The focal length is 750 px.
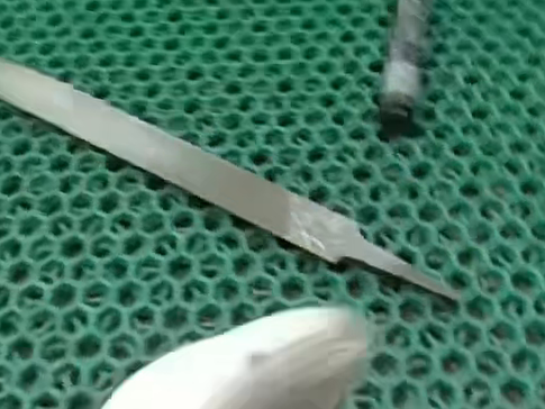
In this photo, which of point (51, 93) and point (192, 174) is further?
point (51, 93)

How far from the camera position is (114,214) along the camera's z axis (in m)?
0.294

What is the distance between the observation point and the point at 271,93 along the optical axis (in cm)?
33.0

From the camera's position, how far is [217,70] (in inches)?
13.39

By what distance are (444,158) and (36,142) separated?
17.1 centimetres

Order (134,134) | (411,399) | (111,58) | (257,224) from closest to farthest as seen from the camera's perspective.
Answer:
(411,399), (257,224), (134,134), (111,58)

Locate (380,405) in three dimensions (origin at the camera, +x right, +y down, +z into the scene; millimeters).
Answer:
(35, 66, 244)

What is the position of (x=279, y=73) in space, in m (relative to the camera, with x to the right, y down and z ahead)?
(0.003, -0.059, 0.337)

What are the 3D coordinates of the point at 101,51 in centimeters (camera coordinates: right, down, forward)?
(-8.0, -7.2, 35.2)

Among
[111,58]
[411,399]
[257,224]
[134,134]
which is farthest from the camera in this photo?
[111,58]

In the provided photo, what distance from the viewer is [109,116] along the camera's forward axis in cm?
32.2

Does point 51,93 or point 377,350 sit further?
point 51,93

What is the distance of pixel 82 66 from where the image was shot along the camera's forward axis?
1.132ft

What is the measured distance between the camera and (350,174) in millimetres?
300

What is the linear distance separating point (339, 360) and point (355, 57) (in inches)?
8.94

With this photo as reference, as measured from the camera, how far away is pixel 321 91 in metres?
0.329

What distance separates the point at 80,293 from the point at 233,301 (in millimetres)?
56

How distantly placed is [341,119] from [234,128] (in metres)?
0.046

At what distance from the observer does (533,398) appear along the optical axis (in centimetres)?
24.2

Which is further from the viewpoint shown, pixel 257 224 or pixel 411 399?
pixel 257 224

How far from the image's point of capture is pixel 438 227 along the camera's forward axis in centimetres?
28.2

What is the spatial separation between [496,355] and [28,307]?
0.166m

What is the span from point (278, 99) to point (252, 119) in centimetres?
1.6
